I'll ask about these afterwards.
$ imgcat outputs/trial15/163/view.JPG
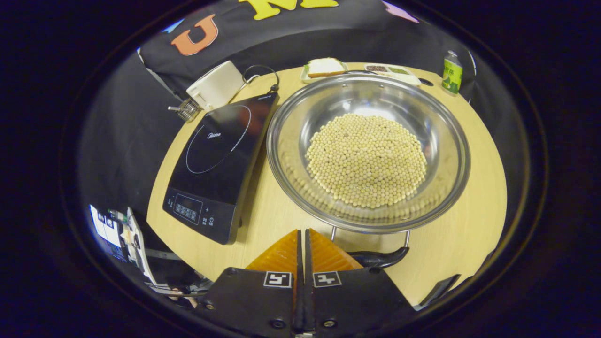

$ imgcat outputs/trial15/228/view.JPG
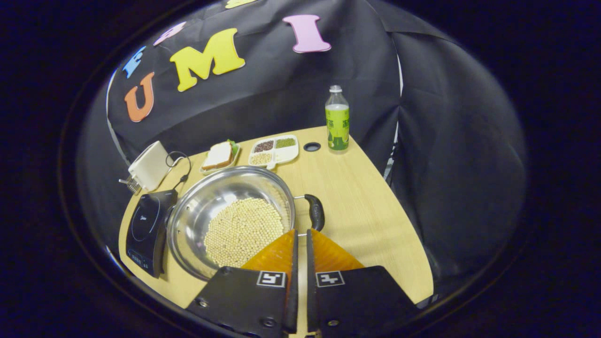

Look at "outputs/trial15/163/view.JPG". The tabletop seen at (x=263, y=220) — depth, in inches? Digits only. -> 9.5
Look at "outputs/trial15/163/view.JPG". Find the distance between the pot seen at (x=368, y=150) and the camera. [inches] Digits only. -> 8.8
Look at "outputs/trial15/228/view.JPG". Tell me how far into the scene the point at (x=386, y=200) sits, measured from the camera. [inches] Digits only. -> 10.5
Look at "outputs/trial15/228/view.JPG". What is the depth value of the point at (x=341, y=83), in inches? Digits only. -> 22.3
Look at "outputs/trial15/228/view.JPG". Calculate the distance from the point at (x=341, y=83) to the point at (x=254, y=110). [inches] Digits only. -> 16.8
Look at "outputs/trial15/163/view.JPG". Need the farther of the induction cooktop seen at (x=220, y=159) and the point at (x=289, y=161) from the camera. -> induction cooktop seen at (x=220, y=159)
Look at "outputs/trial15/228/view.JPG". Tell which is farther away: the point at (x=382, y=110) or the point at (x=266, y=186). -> point at (x=382, y=110)
